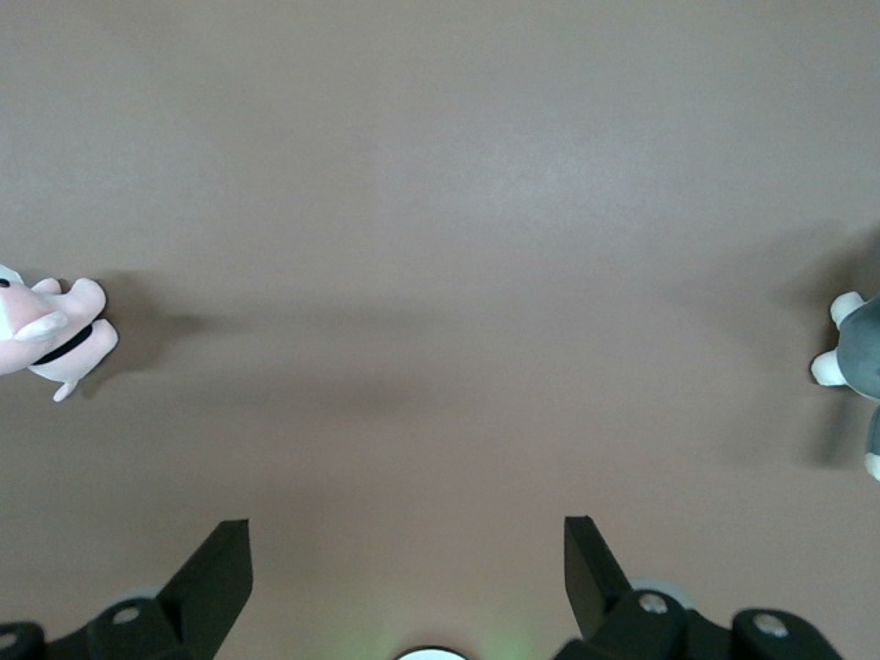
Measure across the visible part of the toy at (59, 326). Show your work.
Physical size ~ 14.1 cm
Endpoints: (59, 282), (59, 400)
Size in the image = 400 - 282 = 118 px
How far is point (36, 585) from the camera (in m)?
0.707
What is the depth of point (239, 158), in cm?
60.4
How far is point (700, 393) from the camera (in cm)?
63.7
